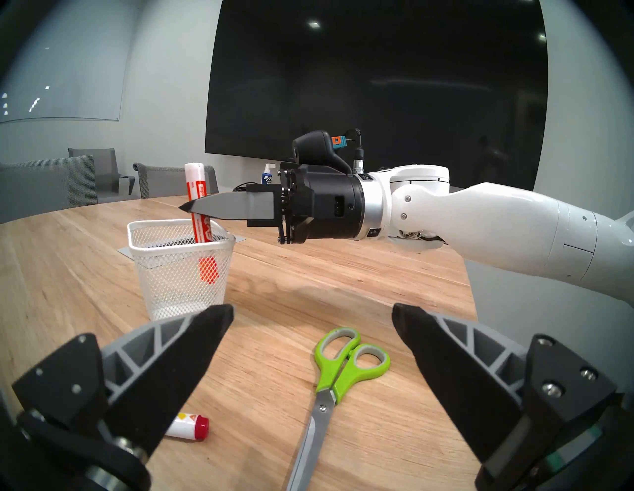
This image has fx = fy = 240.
How much distance separates the camera from the scissors at 334,380? Report lengths in centimetres. Format: JSON
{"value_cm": 21.5}
Estimate the distance that separates point 296,433 and the red-and-white Expo marker at 196,192. Report lengths in centimetres. Format: JSON
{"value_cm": 22.5}
Less than 10 cm between the lens and the red-and-white Expo marker at 196,192? Format: JSON
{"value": false}
camera to the wooden table at 342,273 distance pls
Report lengths in centimetres. Format: JSON
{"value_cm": 47.2}
Who's closer to the camera, point 296,433 or point 345,477? Format: JSON
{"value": "point 345,477"}
How much is the distance from point 464,136 to the scissors at 334,380? Report lengths in centimetres. Format: JSON
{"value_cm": 99.1}
how far between the wooden table at 342,273 and point 484,341
Report lengths in centimetres. Format: JSON
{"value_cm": 40.2}
Camera-to-point 464,136 range? Report lengths in centimetres. Format: JSON
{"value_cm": 84.5}
